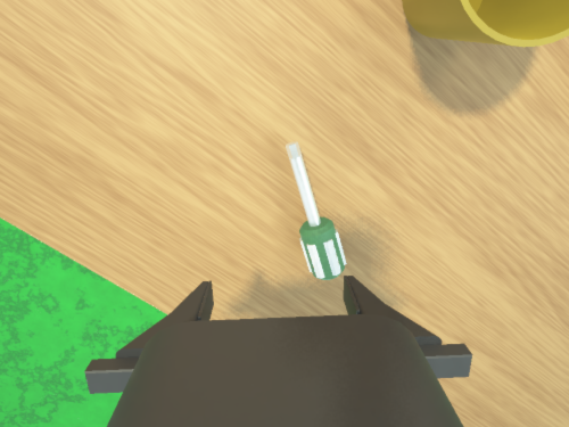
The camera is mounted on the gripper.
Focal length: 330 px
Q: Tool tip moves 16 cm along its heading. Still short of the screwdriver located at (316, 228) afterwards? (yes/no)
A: no
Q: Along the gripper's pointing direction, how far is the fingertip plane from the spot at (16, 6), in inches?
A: Approx. 3.7 in.
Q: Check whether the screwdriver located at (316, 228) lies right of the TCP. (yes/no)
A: yes
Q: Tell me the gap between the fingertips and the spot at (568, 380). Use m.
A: The fingertips are 0.359 m from the spot at (568, 380).
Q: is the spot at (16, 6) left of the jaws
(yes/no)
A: yes
